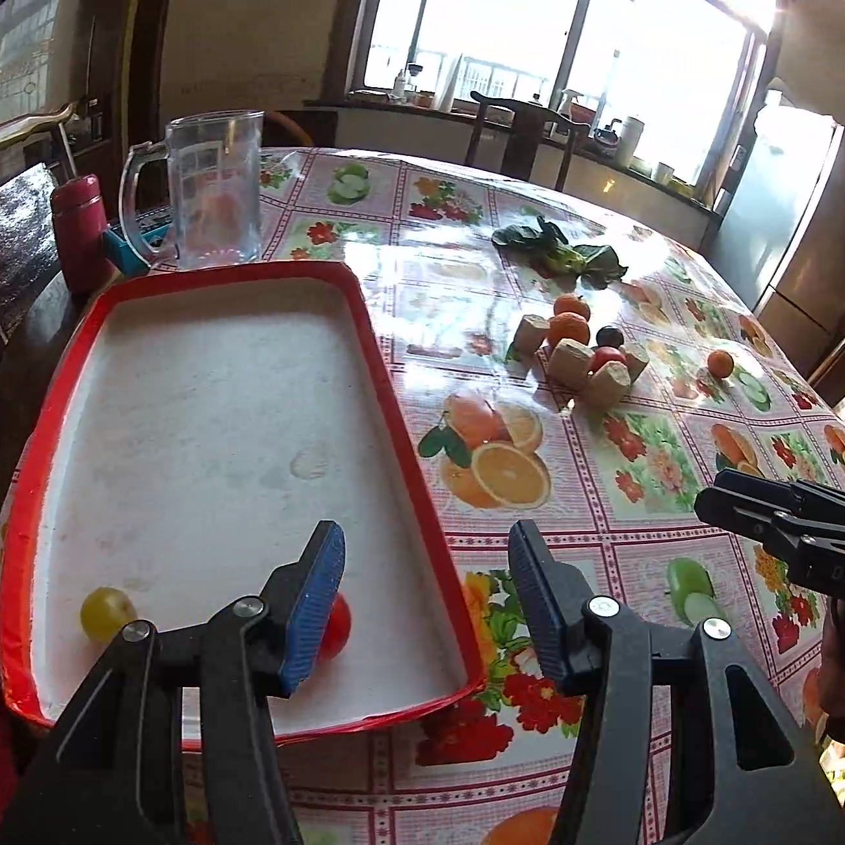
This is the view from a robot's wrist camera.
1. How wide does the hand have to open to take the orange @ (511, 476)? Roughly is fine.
Roughly 50 mm.
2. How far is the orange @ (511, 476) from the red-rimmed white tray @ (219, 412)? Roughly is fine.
Roughly 173 mm.
